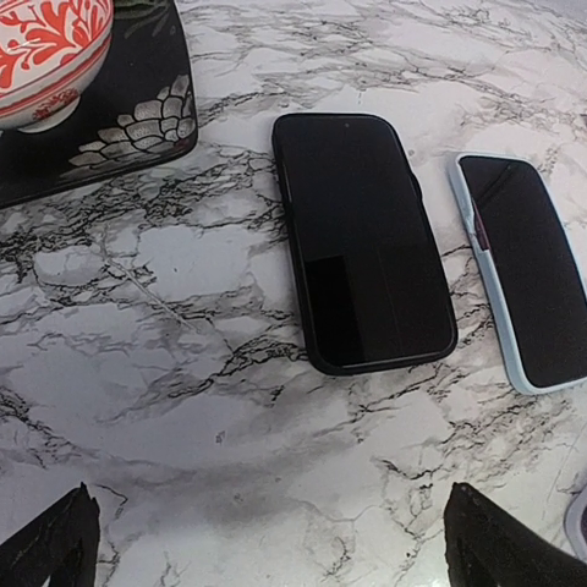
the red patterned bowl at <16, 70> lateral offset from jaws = 16.6 cm to the left.
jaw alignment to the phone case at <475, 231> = 11.7 cm to the right, 3.5 cm up.
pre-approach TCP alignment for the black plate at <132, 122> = 7.9 cm to the left, 9.1 cm up.
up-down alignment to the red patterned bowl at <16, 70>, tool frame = 13.9 cm up.
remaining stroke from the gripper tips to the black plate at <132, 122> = 17.6 cm.
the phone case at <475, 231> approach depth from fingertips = 14.8 cm.
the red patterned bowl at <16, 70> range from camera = 20.7 cm.
